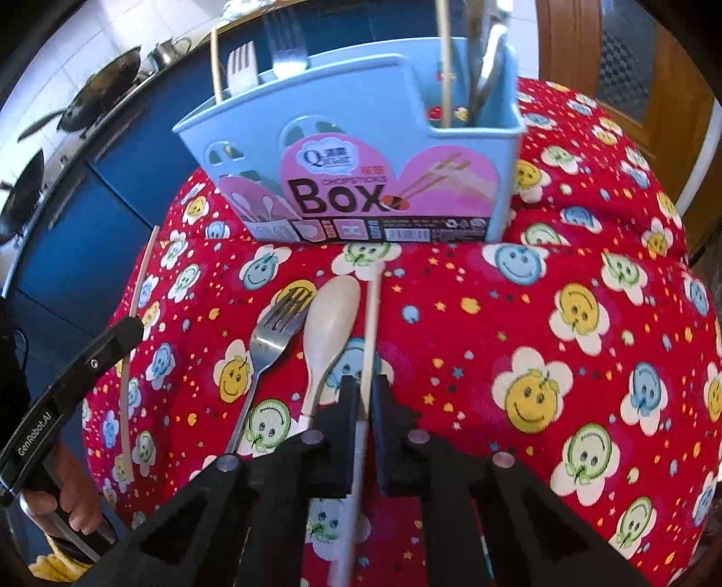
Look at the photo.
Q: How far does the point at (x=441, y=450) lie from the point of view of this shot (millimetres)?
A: 73 millimetres
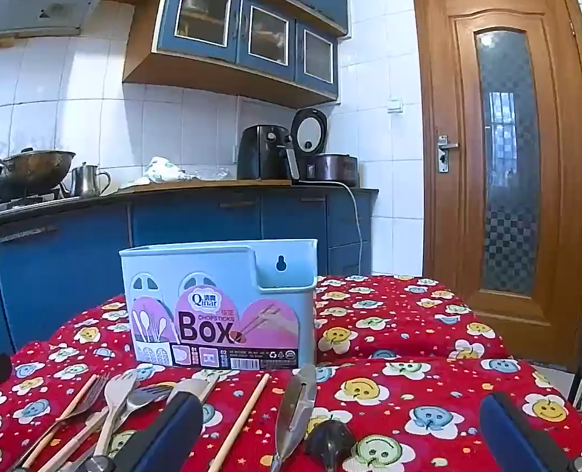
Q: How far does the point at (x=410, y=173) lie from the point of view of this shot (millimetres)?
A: 1569 millimetres
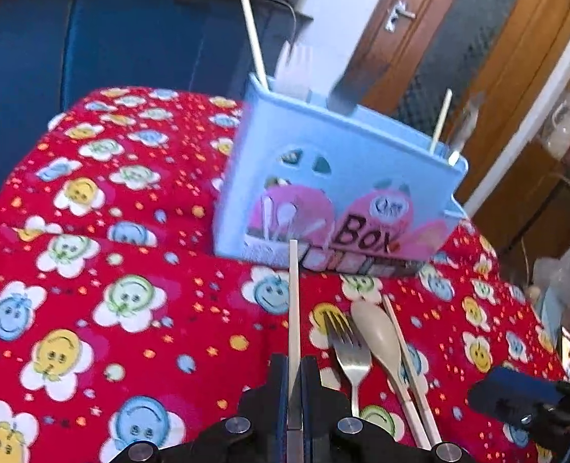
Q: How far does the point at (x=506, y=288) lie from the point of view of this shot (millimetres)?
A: 312 millimetres
